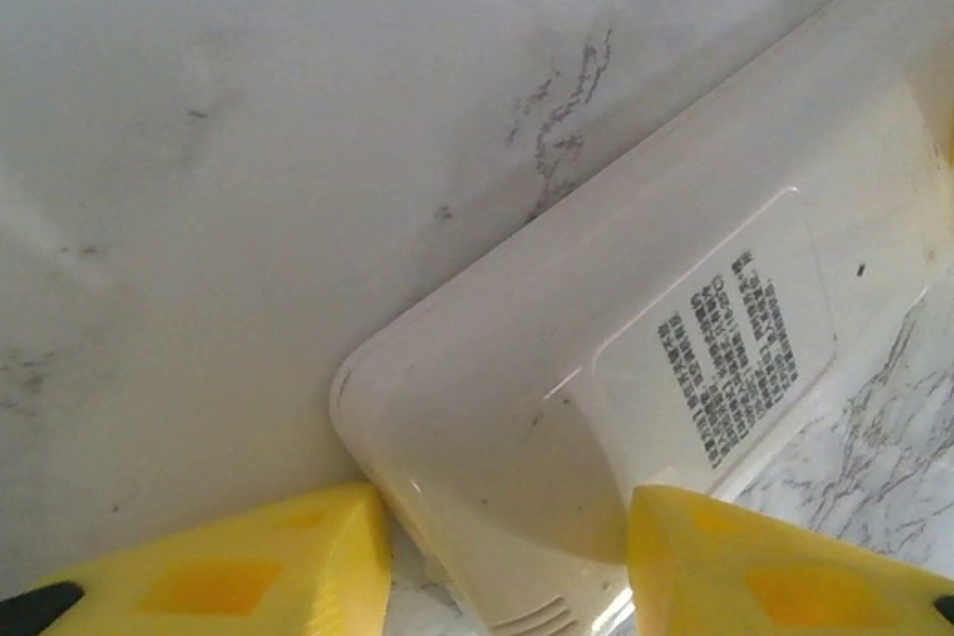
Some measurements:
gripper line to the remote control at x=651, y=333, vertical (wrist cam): 1.0 in up
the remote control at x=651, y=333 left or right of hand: right
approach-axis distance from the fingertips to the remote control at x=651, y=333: 0.2 in
